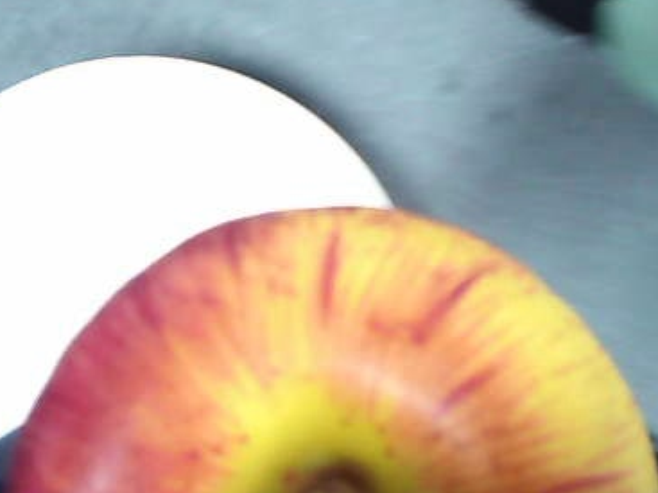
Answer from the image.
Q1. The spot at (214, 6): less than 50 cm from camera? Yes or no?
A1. Yes.

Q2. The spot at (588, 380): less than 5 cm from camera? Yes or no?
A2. No.

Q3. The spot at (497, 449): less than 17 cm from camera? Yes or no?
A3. Yes.

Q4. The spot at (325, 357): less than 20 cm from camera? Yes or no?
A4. Yes.

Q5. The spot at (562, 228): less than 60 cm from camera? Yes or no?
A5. Yes.

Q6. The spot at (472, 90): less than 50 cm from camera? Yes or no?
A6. Yes.

